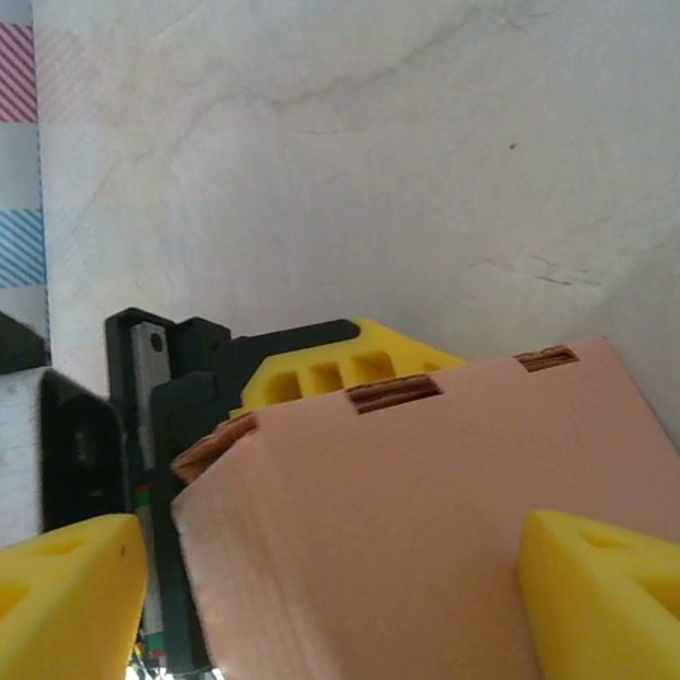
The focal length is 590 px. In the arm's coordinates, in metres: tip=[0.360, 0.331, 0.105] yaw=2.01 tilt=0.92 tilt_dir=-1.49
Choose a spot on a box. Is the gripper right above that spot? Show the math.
Box: at (349, 520)
Where the gripper would land: (609, 414)
Gap right in the image ≈ 0.003 m
Gap up in the image ≈ 0.005 m (measured parallel to the ground, though from here the point appears below the landing spot)
Image right, in the arm's axes = (cos(yaw), sin(yaw)) = (cos(2.01), sin(2.01)) = (-0.425, 0.905)
Image up, in the arm's axes = (-sin(yaw), cos(yaw)) = (-0.905, -0.425)
Move = gap right × image right + gap up × image up = 0.003 × (-0.425, 0.905) + 0.005 × (-0.905, -0.425) = (-0.006, 0.001) m
Target = tip + move = (0.360, 0.331) + (-0.006, 0.001) = (0.354, 0.332) m
Length of the move = √((-0.006)² + 0.001²) = 0.006 m
Lined up (within 0.02 m)? 0.006 < 0.02, so yes
